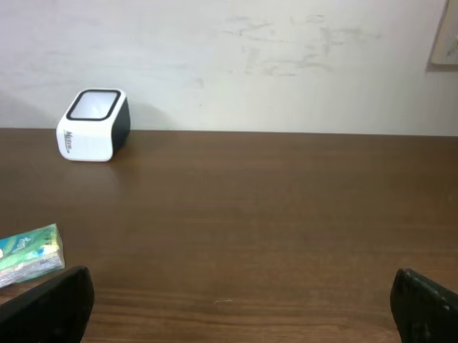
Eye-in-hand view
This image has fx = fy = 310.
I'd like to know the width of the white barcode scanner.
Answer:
Best guess: 0.119m.
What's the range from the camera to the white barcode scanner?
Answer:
Its depth is about 0.487m.
